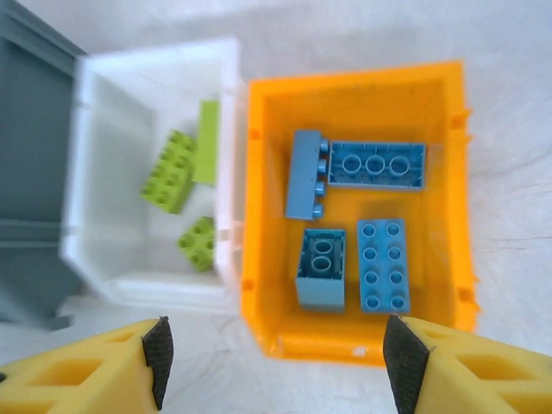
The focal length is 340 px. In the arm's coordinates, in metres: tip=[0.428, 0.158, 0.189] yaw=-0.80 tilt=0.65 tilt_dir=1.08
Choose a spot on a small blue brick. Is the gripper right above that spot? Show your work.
Small blue brick: pixel (321, 272)
Spot straight below the gripper: (322, 291)
Gap right in the image: about 0.000 m
Gap up in the image: about 0.013 m
Image right, in the arm's axes = (cos(yaw), sin(yaw)) = (cos(-0.80), sin(-0.80)) = (0.697, -0.717)
Image up, in the arm's axes = (-sin(yaw), cos(yaw)) = (0.717, 0.697)
Move = gap right * image right + gap up * image up = 0.000 * (0.697, -0.717) + 0.013 * (0.717, 0.697) = (0.009, 0.009) m
Goal = tip + move = (0.428, 0.158) + (0.009, 0.009) = (0.437, 0.167) m
Length of the move = sqrt(0.009^2 + 0.009^2) = 0.013 m
Lined up (within 0.02 m)? 0.013 < 0.02, so yes
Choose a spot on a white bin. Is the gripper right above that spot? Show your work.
White bin: pixel (134, 95)
Spot straight below the gripper: (322, 291)
Gap right in the image: about -0.146 m
Gap up in the image: about 0.154 m
Image right, in the arm's axes = (cos(yaw), sin(yaw)) = (cos(-0.80), sin(-0.80)) = (0.697, -0.717)
Image up, in the arm's axes = (-sin(yaw), cos(yaw)) = (0.717, 0.697)
Move = gap right * image right + gap up * image up = -0.146 * (0.697, -0.717) + 0.154 * (0.717, 0.697) = (0.009, 0.212) m
Goal = tip + move = (0.428, 0.158) + (0.009, 0.212) = (0.437, 0.370) m
Length of the move = sqrt(0.009^2 + 0.212^2) = 0.212 m
Lined up (within 0.02 m)? 0.212 >= 0.02, so no
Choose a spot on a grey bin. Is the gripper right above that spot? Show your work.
Grey bin: pixel (37, 56)
Spot straight below the gripper: (322, 291)
Gap right in the image: about -0.193 m
Gap up in the image: about 0.167 m
Image right, in the arm's axes = (cos(yaw), sin(yaw)) = (cos(-0.80), sin(-0.80)) = (0.697, -0.717)
Image up, in the arm's axes = (-sin(yaw), cos(yaw)) = (0.717, 0.697)
Move = gap right * image right + gap up * image up = -0.193 * (0.697, -0.717) + 0.167 * (0.717, 0.697) = (-0.015, 0.255) m
Goal = tip + move = (0.428, 0.158) + (-0.015, 0.255) = (0.413, 0.413) m
Length of the move = sqrt((-0.015)^2 + 0.255^2) = 0.255 m
Lined up (within 0.02 m)? 0.255 >= 0.02, so no
